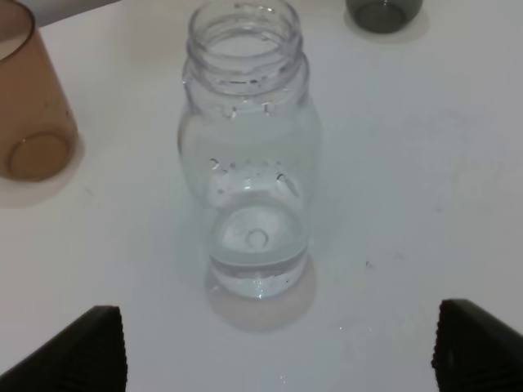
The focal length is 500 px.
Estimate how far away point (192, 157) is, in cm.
30.2
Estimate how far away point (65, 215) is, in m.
0.286
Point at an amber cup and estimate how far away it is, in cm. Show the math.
Location: (38, 135)
Opposite edges: (38, 32), (38, 180)
Size in the image = 180 - 32 = 148 px
Real size ≈ 8.9 cm
Distance from the camera = focal length * real size / size in the image = 500 * 8.9 / 148 = 30.1 cm
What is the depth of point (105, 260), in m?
0.266
